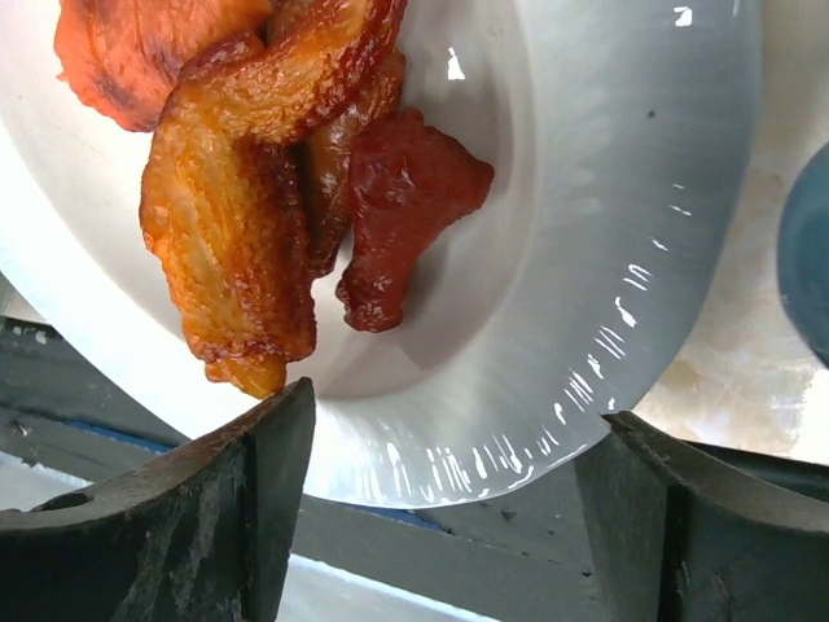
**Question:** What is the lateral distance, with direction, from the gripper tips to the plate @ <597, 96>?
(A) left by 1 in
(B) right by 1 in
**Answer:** B

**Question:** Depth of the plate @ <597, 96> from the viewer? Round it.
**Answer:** 3 in

